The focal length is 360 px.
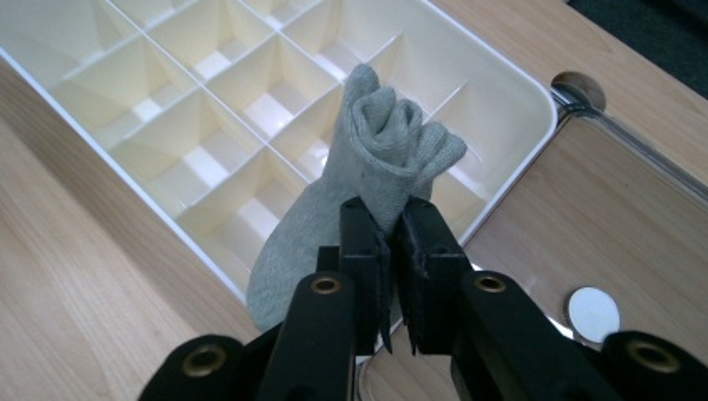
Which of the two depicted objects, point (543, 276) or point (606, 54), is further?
point (606, 54)

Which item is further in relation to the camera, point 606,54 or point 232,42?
point 606,54

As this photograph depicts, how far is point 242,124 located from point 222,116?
2.7cm

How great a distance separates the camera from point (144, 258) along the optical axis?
9.07 inches

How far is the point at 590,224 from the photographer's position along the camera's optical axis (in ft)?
0.88

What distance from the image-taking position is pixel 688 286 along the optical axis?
256mm

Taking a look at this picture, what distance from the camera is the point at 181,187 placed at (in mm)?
246

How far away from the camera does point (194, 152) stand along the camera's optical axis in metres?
0.26

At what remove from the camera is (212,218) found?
22.5 cm

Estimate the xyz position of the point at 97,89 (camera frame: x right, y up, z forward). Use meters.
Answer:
(-0.166, 0.072, 0.233)

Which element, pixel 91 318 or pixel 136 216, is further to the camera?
pixel 136 216

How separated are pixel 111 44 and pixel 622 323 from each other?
0.42 meters

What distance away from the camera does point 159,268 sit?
0.23 meters

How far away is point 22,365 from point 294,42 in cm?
24.9

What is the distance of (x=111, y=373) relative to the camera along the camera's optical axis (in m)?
0.21

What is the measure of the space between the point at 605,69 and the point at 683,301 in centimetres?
19.9

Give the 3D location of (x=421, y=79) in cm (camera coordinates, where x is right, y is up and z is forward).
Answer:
(5.1, 9.0, 27.1)
